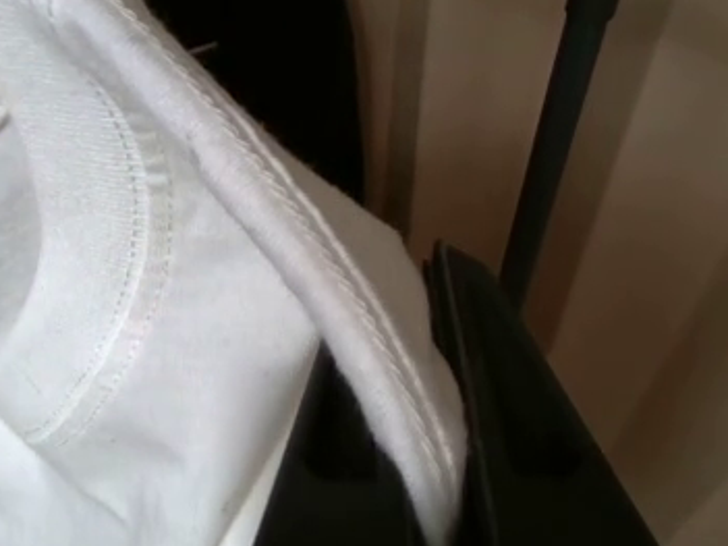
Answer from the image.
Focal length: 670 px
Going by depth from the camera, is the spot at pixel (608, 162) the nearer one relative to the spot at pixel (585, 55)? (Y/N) N.
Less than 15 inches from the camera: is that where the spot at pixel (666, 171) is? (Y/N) N.
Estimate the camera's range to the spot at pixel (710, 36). About 20.6 inches from the camera.
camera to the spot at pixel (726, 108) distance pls Looks like 21.7 inches.
